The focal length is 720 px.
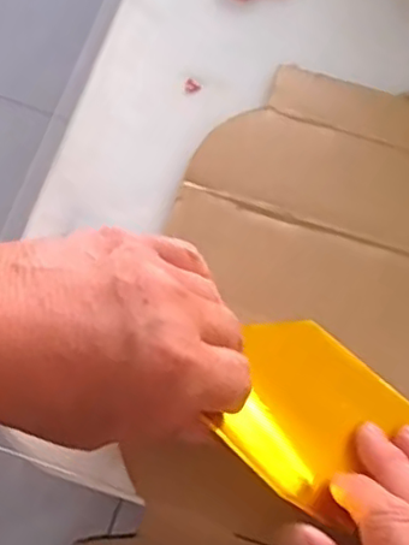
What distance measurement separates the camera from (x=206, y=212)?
1.227 feet

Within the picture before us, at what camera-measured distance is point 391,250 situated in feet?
1.230

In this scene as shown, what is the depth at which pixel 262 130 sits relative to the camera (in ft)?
1.267

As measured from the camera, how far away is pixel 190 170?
374mm

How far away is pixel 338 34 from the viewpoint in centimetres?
42.1

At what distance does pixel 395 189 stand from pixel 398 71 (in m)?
0.080

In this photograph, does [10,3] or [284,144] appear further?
[10,3]

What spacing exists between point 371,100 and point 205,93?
0.094 meters

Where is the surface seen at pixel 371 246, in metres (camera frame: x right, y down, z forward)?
(0.086, -0.014, 0.376)

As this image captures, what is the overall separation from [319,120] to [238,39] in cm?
7.0

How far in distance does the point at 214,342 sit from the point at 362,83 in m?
0.218

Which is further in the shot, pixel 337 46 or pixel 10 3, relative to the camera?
pixel 10 3

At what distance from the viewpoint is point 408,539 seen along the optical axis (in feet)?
0.917

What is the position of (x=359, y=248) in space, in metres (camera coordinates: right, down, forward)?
(0.080, -0.013, 0.376)

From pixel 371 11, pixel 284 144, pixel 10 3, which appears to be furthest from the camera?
pixel 10 3

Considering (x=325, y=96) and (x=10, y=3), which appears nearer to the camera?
(x=325, y=96)

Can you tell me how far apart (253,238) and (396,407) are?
0.108m

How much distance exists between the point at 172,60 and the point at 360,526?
0.257 meters

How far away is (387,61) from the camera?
0.417m

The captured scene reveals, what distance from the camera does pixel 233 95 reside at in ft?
1.310

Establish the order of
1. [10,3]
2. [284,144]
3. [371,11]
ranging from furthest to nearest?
[10,3] > [371,11] > [284,144]

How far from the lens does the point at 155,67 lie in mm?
396

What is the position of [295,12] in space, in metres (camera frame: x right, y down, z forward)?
(0.054, -0.155, 0.421)
